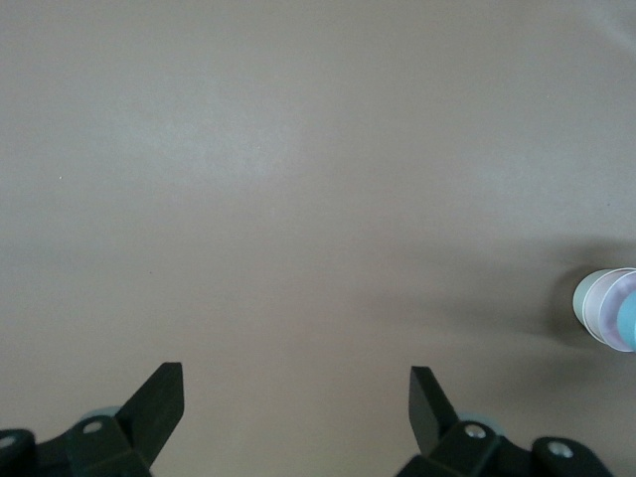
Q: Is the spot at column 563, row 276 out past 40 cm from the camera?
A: yes
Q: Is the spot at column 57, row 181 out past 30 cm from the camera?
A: yes
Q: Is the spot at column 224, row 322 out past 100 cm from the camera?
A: no
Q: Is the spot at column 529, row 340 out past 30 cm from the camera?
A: yes
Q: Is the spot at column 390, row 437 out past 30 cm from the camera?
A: yes
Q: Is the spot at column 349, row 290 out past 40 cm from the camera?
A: yes
